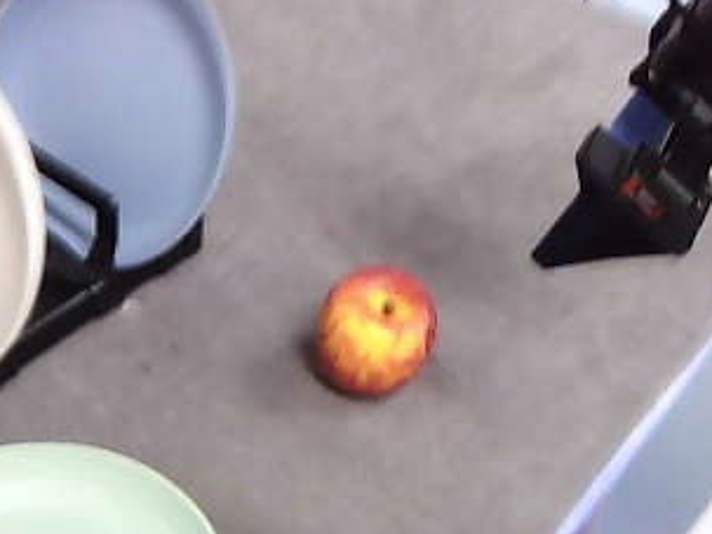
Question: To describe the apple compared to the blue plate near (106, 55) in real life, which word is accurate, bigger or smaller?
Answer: smaller

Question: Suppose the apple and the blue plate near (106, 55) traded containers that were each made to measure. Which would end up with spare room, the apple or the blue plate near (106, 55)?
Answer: the apple

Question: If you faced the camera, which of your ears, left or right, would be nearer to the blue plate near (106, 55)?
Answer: right

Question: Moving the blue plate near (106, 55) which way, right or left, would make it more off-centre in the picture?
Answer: left

